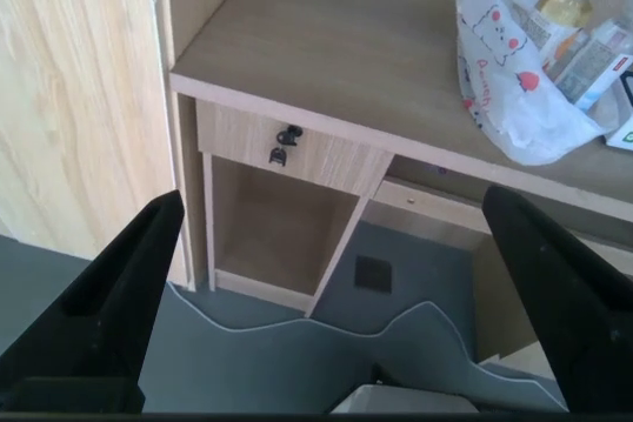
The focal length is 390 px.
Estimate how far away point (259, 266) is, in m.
1.010
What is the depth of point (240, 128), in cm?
55.9
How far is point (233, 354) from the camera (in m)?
1.000
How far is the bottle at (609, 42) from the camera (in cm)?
50.9
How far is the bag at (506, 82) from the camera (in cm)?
52.3
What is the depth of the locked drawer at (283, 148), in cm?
58.3
